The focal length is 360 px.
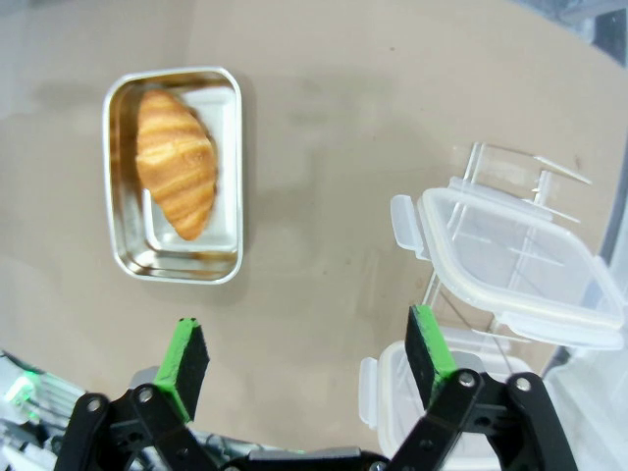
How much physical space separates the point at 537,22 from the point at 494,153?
0.547ft

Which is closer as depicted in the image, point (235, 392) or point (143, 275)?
point (143, 275)

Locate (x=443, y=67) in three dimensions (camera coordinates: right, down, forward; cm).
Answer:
(12.0, -16.9, 30.1)

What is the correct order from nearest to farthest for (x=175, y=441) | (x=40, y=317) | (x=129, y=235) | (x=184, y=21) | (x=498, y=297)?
(x=175, y=441), (x=498, y=297), (x=184, y=21), (x=129, y=235), (x=40, y=317)

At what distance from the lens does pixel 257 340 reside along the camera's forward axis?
0.378m

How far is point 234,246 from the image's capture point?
35.1cm

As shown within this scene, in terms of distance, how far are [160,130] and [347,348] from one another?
291 millimetres

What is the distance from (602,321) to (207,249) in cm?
36.4

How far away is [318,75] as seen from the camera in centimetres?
30.7

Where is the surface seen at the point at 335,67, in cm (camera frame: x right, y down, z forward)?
(1.6, -16.3, 30.5)

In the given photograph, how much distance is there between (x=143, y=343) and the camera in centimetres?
38.6

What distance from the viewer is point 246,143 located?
1.068ft

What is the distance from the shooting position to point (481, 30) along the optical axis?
28.9 centimetres

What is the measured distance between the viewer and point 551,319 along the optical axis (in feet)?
0.652

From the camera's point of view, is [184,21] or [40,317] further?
[40,317]

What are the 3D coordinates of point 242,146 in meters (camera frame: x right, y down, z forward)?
(-0.072, -0.091, 0.326)

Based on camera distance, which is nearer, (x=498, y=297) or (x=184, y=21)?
(x=498, y=297)

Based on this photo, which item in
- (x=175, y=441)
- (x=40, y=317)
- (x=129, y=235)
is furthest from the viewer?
(x=40, y=317)

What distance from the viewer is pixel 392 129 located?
0.318 m

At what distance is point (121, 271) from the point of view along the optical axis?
363 millimetres

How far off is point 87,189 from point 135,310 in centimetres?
15.0

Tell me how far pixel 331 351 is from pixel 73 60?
0.450 metres

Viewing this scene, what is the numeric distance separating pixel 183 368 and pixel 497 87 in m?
0.358
